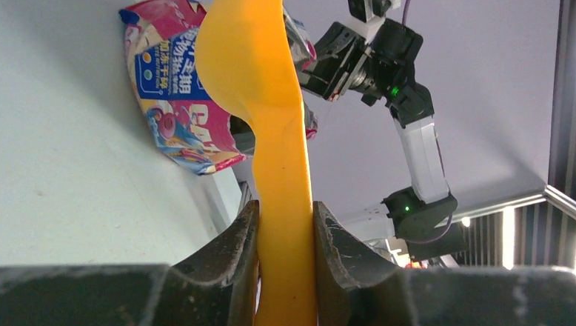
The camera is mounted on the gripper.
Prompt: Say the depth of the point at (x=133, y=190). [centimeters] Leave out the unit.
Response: 39.5

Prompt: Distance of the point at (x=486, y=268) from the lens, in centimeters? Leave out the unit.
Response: 3.4

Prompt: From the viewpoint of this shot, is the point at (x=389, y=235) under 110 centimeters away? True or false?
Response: true

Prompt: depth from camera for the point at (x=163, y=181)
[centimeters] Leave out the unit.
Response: 47.7

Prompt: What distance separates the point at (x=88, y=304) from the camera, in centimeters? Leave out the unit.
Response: 3.2

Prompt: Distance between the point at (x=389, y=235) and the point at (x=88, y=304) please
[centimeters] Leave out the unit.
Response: 66.8

